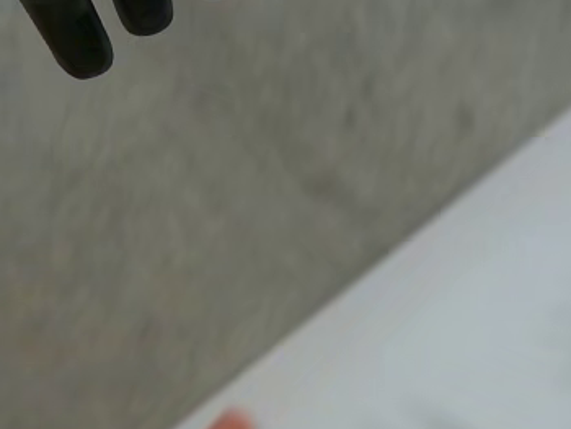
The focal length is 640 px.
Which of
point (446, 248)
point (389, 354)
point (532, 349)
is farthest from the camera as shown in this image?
point (446, 248)

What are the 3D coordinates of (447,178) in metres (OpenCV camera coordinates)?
(0.189, -0.042, 0.730)

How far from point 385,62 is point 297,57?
0.10m

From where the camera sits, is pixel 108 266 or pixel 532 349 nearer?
pixel 532 349

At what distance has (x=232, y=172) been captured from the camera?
0.68m

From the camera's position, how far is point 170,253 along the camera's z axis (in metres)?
0.67

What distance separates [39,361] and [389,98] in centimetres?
45.4

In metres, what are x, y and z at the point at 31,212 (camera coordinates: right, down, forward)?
(-0.244, -0.001, 0.640)

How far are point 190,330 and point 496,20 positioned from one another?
0.49m

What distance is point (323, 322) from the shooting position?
0.66m

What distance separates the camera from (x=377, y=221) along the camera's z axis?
71.5cm

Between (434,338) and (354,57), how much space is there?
1.164ft

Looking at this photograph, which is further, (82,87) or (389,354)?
(82,87)

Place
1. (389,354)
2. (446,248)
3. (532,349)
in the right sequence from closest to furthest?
(532,349)
(389,354)
(446,248)

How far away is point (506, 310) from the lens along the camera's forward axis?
0.43m

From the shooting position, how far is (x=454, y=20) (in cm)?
72.2

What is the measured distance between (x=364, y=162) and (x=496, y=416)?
0.41 meters

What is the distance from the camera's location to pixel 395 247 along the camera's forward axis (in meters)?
0.72

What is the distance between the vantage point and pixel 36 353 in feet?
2.12

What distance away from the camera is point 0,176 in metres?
0.63

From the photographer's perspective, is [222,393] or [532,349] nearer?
[532,349]

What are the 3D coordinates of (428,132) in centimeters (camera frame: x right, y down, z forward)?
(16.4, -9.3, 72.2)

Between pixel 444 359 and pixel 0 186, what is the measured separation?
44.8 centimetres
